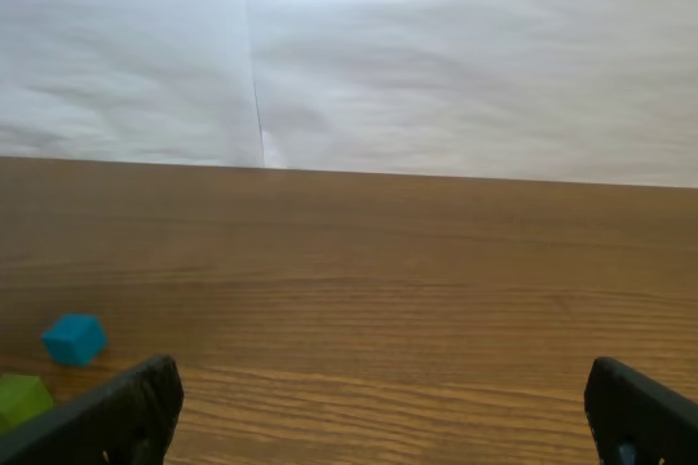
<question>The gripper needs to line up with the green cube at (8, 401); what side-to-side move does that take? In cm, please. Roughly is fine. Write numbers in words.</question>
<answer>Twenty-three centimetres left</answer>
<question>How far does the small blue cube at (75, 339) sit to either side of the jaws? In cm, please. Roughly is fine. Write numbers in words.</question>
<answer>Twenty-three centimetres left</answer>
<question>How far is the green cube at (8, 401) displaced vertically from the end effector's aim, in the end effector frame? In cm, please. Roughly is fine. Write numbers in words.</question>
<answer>Fourteen centimetres down</answer>
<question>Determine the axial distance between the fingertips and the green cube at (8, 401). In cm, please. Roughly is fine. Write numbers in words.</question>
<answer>Ten centimetres</answer>
